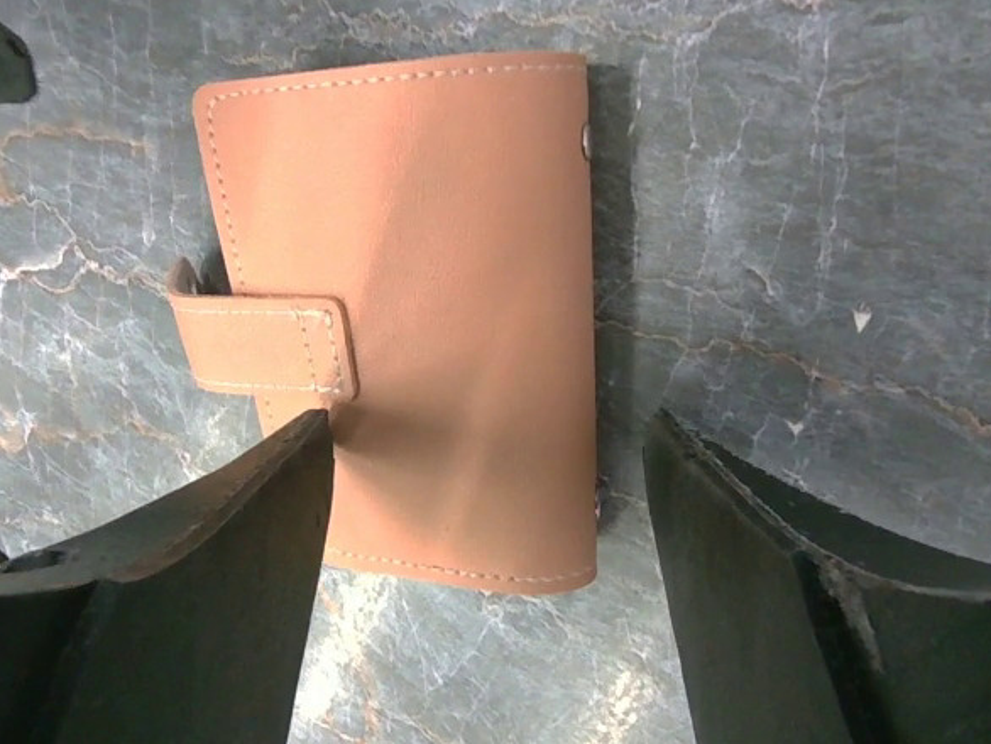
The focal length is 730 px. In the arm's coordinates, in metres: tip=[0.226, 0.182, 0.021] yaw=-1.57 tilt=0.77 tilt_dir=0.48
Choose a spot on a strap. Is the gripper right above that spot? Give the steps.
Strap: pixel (264, 342)
Going straight down, the gripper lands at: (489, 422)
Error right in the image ≈ -0.044 m
Error up in the image ≈ 0.016 m
Image right, in the arm's axes = (cos(yaw), sin(yaw)) = (cos(-1.57), sin(-1.57)) = (0.001, -1.000)
Image up, in the arm's axes = (-sin(yaw), cos(yaw)) = (1.000, 0.001)
Move = error right * image right + error up * image up = -0.044 * (0.001, -1.000) + 0.016 * (1.000, 0.001) = (0.016, 0.044) m
New position = tip + move = (0.226, 0.182) + (0.016, 0.044) = (0.242, 0.226) m
Distance to move = sqrt(0.016^2 + 0.044^2) = 0.047 m
Lined up (within 0.02 m)? 0.047 >= 0.02, so no
